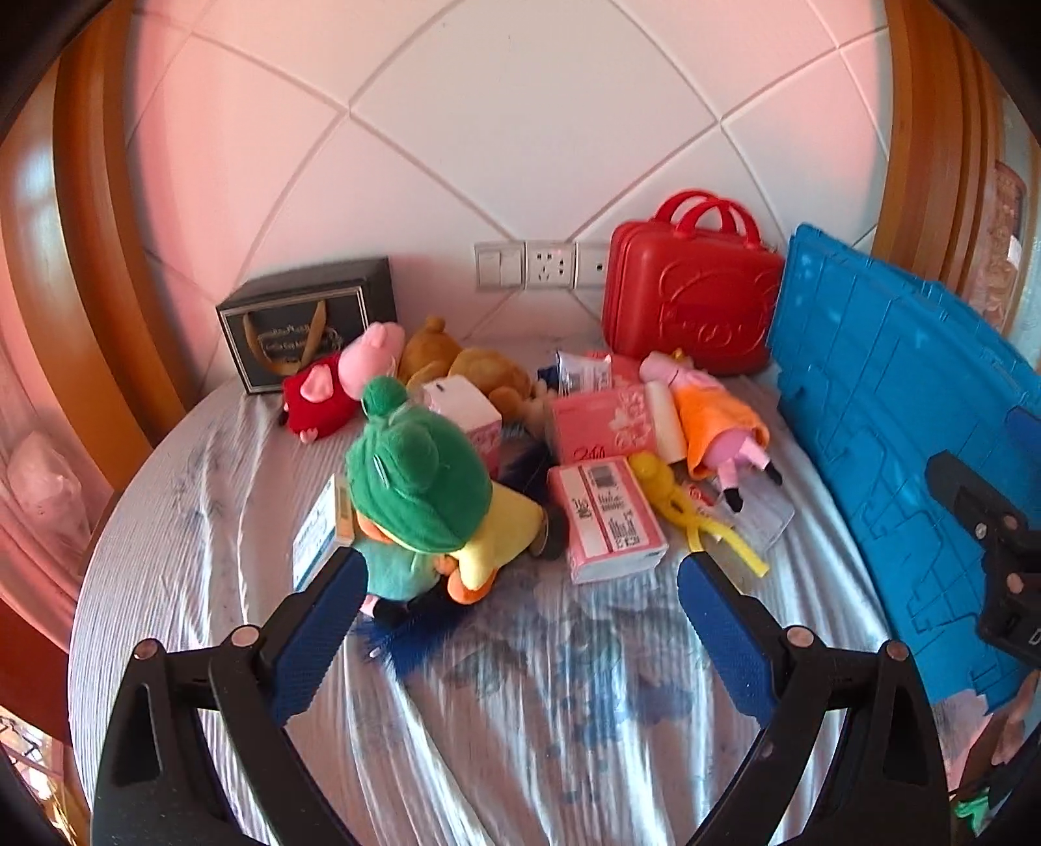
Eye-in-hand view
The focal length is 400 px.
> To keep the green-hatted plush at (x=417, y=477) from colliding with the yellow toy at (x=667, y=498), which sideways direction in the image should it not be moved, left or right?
right
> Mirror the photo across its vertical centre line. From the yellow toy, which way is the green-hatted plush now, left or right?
right
